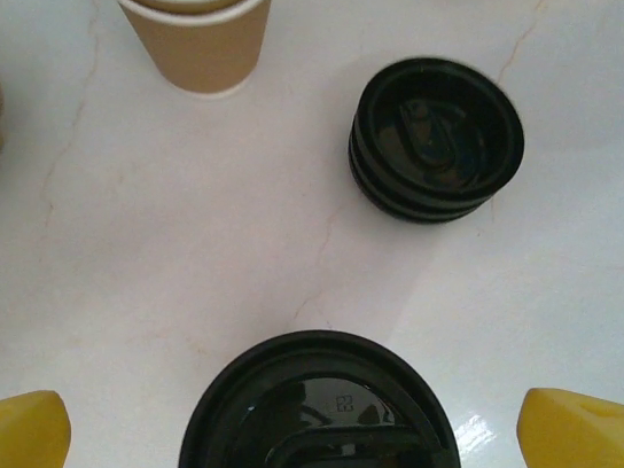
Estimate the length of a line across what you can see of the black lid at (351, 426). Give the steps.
Actual size ≈ 8.4 cm
Edge pixels: (188, 426), (450, 426)
Apparent size = 450 - 188 = 262 px
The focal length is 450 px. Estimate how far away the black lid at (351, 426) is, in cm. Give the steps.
Depth = focal length * actual size / apparent size = 450 * 8.4 / 262 = 14.4 cm
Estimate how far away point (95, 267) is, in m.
0.256
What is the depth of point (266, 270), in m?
0.263
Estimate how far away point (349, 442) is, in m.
0.132
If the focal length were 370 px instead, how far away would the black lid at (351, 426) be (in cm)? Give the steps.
Depth = focal length * actual size / apparent size = 370 * 8.4 / 262 = 11.9 cm
